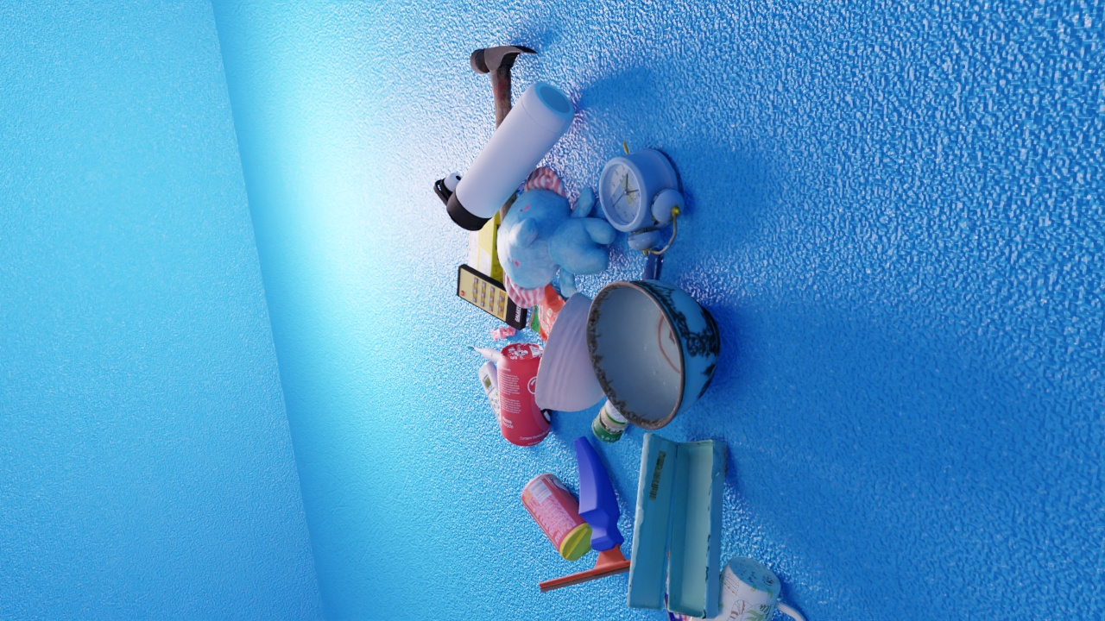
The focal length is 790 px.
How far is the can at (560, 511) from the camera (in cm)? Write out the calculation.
Opposite edges: (532, 478), (587, 552)
Physical size ≈ 13.6 cm
Size in the image = √((587 − 532)² + (552 − 478)²) = 92 px
Distance = focal length × physical size ÷ size in the image = 790 × 13.6 ÷ 92 = 116.8 cm
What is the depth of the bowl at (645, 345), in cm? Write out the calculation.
Opposite edges: (653, 280), (653, 429)
Physical size ≈ 15.9 cm
Size in the image = 429 − 280 = 149 px
Distance = focal length × physical size ÷ size in the image = 790 × 15.9 ÷ 149 = 84.3 cm
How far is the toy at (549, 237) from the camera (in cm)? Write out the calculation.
Opposite edges: (537, 168), (536, 305)
Physical size ≈ 17.0 cm
Size in the image = √((537 − 536)² + (305 − 168)²) = 137 px
Distance = focal length × physical size ÷ size in the image = 790 × 17.0 ÷ 137 = 98.0 cm
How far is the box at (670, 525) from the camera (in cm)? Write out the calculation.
Opposite edges: (690, 442), (673, 612)
Physical size ≈ 18.4 cm
Size in the image = √((690 − 673)² + (612 − 442)²) = 171 px
Distance = focal length × physical size ÷ size in the image = 790 × 18.4 ÷ 171 = 85.0 cm
